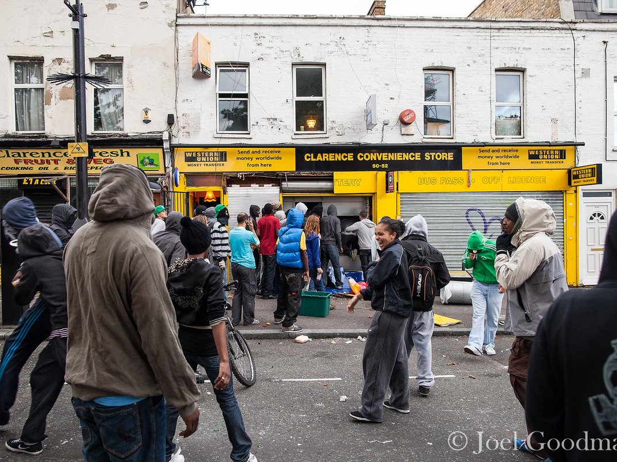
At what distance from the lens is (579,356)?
66.8 inches

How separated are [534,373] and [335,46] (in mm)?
12765

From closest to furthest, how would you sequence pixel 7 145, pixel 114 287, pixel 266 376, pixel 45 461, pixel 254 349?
pixel 114 287 → pixel 45 461 → pixel 266 376 → pixel 254 349 → pixel 7 145

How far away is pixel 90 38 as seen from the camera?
496 inches

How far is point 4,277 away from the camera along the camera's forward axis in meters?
7.46

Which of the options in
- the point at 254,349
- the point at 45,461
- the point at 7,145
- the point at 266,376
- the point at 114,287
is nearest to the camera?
the point at 114,287

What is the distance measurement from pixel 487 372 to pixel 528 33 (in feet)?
37.2

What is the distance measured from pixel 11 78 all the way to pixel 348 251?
1029 centimetres

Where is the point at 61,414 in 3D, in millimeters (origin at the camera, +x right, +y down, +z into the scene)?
(-2411, 1788, 4553)

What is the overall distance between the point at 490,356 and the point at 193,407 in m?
5.70

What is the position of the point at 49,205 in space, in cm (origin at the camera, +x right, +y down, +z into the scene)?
(-710, -69, 1281)

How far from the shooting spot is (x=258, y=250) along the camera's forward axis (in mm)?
11228

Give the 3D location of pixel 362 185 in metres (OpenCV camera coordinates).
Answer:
(1.54, -1.29, 13.44)

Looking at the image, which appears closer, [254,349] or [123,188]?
[123,188]

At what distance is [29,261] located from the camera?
3827 millimetres

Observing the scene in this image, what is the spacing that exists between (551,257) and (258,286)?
8452 mm

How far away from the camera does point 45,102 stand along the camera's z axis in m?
12.5

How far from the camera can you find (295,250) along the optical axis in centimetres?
786

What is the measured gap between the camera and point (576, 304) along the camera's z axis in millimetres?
1718

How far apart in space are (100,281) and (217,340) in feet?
4.34

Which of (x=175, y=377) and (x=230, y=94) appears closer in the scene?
(x=175, y=377)

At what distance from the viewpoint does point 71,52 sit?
1262 centimetres

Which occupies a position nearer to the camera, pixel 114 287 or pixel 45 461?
pixel 114 287
